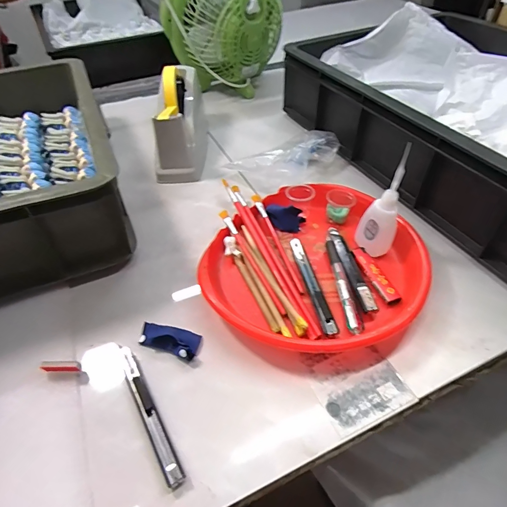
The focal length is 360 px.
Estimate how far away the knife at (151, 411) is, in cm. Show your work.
Edge pixels: (123, 346), (178, 486)
Physical span across the line of sight ~ 13.2 cm
Apparent span = sqrt((178 - 123)**2 + (486 - 346)**2) = 150 px
Depth = focal length * physical span / apparent span = 360 * 13.2 / 150 = 31.7 cm
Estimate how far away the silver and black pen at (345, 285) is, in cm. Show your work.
Edge pixels: (327, 236), (355, 334)
Physical span across the line of sight ~ 11.3 cm
Apparent span = sqrt((355 - 327)**2 + (334 - 236)**2) = 102 px
Depth = focal length * physical span / apparent span = 360 * 11.3 / 102 = 39.9 cm
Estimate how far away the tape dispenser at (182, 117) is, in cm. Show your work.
Edge pixels: (175, 65), (182, 183)
Physical span across the line of sight ~ 19.6 cm
Apparent span = sqrt((182 - 175)**2 + (183 - 65)**2) = 118 px
Depth = focal length * physical span / apparent span = 360 * 19.6 / 118 = 59.8 cm
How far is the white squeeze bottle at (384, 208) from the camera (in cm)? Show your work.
Edge pixels: (411, 142), (368, 255)
Physical span across the line of sight ~ 13.5 cm
Apparent span = sqrt((411 - 368)**2 + (255 - 142)**2) = 121 px
Depth = focal length * physical span / apparent span = 360 * 13.5 / 121 = 40.2 cm
